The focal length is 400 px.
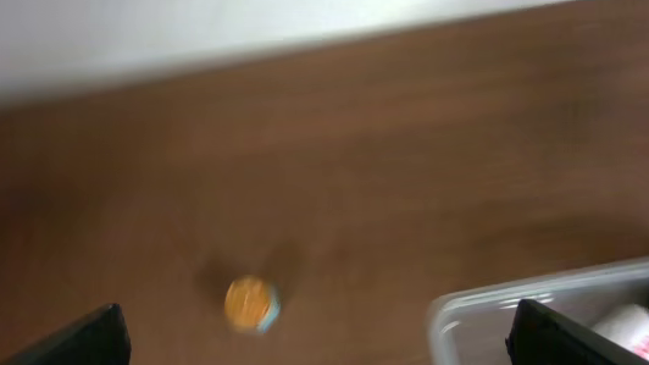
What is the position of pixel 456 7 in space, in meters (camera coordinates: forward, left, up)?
(0.507, -0.170, 0.224)

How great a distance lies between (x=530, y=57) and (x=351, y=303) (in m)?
0.37

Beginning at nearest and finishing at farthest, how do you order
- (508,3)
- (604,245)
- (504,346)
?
(504,346)
(604,245)
(508,3)

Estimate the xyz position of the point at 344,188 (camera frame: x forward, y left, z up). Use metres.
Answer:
(0.440, -0.022, -0.007)

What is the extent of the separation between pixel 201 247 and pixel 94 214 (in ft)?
0.47

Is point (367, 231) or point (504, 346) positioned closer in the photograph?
point (504, 346)

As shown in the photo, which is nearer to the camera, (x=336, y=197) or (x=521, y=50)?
(x=336, y=197)

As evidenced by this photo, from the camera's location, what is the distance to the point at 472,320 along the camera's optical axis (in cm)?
37.1

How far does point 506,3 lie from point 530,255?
329 mm

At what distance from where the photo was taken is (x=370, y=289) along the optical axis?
0.39 meters

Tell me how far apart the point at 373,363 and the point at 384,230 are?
0.13 m

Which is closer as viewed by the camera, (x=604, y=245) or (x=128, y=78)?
(x=604, y=245)

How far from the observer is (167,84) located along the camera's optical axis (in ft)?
1.73

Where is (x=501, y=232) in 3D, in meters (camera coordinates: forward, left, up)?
(0.402, -0.181, -0.051)

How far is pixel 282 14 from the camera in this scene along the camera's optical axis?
479 millimetres

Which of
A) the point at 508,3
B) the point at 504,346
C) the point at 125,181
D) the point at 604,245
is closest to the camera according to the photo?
the point at 504,346

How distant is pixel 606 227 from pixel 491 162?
127mm

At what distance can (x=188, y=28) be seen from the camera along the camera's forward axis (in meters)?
0.48

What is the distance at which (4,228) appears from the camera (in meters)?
0.46

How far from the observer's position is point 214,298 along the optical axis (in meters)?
0.40

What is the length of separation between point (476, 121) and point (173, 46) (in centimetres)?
38.3

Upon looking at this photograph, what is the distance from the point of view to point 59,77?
51.5 centimetres

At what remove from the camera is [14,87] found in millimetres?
519
